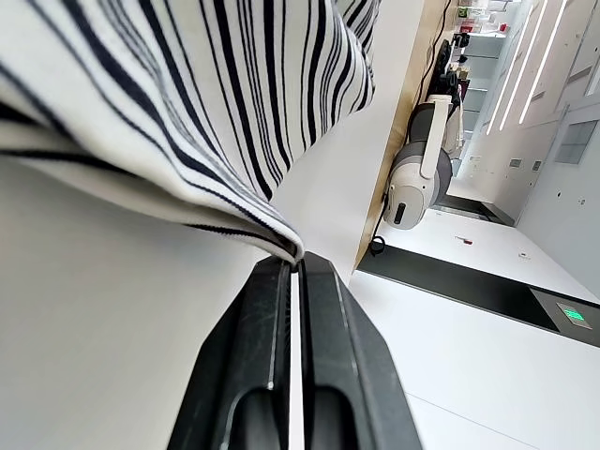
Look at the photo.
Query: Point column 76, row 406 — depth?
A: 4.8 centimetres
B: 9.8 centimetres
Result: B
Query: What's the depth to point column 249, row 279?
A: 4.2 centimetres
B: 14.8 centimetres
C: 7.9 centimetres
Result: C
Query: Looking at this photo, would you say point column 28, row 276 is nearer to the camera than point column 330, row 91?
A: Yes
B: No
Result: A
Query: Point column 239, row 24 — depth?
A: 4.4 centimetres
B: 9.5 centimetres
Result: B
Query: So which is further, point column 151, row 39 or point column 365, row 68?
A: point column 365, row 68
B: point column 151, row 39
Result: A
Query: Report the point-to-point distance between point column 239, row 24 and point column 330, row 91.
A: 2.8 centimetres
B: 10.7 centimetres
C: 4.4 centimetres
D: 6.8 centimetres
Result: D
Query: Judging from the image, how far is point column 365, row 68 from point column 76, row 406?
A: 97.6 centimetres
B: 9.3 centimetres
C: 44.6 centimetres
D: 20.4 centimetres
Result: D
Query: Length of the straight line joining point column 28, row 276 and point column 249, row 279?
A: 4.0 centimetres
B: 2.8 centimetres
C: 5.8 centimetres
Result: C
